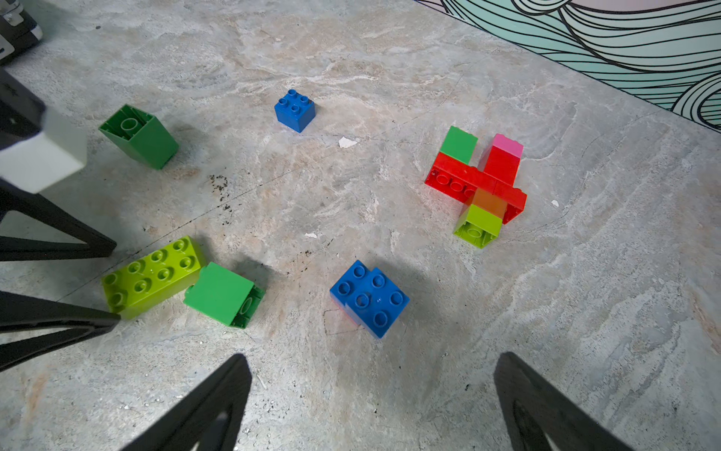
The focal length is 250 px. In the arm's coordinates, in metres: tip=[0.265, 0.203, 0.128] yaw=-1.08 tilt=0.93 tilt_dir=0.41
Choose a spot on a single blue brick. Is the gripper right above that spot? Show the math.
Single blue brick: pixel (294, 110)
Spot straight below the gripper: (351, 362)
Error right in the picture ≈ -0.074 m
Error up in the picture ≈ 0.230 m
Picture right, in the arm's axes = (cos(yaw), sin(yaw)) = (cos(-1.08), sin(-1.08)) = (0.471, -0.882)
Picture up, in the arm's axes = (-sin(yaw), cos(yaw)) = (0.882, 0.471)
Move = error right * picture right + error up * picture up = -0.074 * (0.471, -0.882) + 0.230 * (0.882, 0.471) = (0.168, 0.174) m
Goal = tip + move = (0.265, 0.203) + (0.168, 0.174) = (0.433, 0.377) m
Distance to move = sqrt(0.168^2 + 0.174^2) = 0.242 m
Lined up (within 0.02 m)? 0.242 >= 0.02, so no
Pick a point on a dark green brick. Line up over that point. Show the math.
Dark green brick: pixel (140, 134)
Spot straight below the gripper: (351, 362)
Error right in the picture ≈ -0.199 m
Error up in the picture ≈ 0.168 m
Picture right, in the arm's axes = (cos(yaw), sin(yaw)) = (cos(-1.08), sin(-1.08)) = (0.471, -0.882)
Picture up, in the arm's axes = (-sin(yaw), cos(yaw)) = (0.882, 0.471)
Move = error right * picture right + error up * picture up = -0.199 * (0.471, -0.882) + 0.168 * (0.882, 0.471) = (0.054, 0.255) m
Goal = tip + move = (0.265, 0.203) + (0.054, 0.255) = (0.319, 0.458) m
Distance to move = sqrt(0.054^2 + 0.255^2) = 0.261 m
Already lined up (within 0.02 m)? 0.261 >= 0.02, so no
